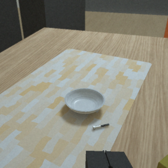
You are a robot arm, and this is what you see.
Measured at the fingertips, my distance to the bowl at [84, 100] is 12 inches.
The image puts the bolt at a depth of 15 inches.
